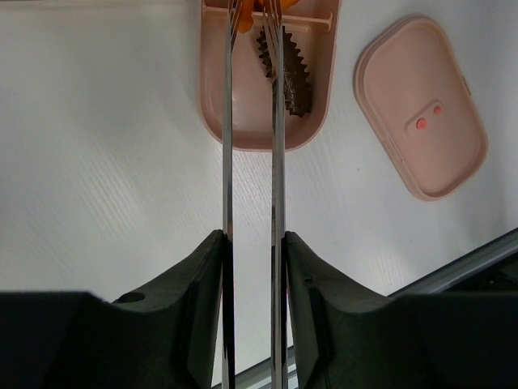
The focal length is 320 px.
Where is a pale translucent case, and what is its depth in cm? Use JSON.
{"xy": [410, 84], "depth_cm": 29.9}
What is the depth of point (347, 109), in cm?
29.5
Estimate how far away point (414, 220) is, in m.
0.356
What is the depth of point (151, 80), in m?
0.248
